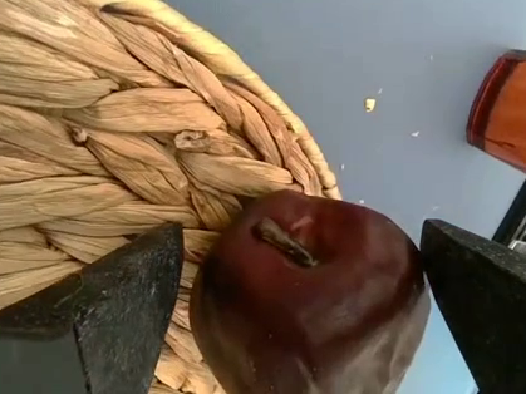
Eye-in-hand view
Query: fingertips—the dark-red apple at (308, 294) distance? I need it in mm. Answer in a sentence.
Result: The Euclidean distance from the gripper fingertips to the dark-red apple at (308, 294) is 21 millimetres.
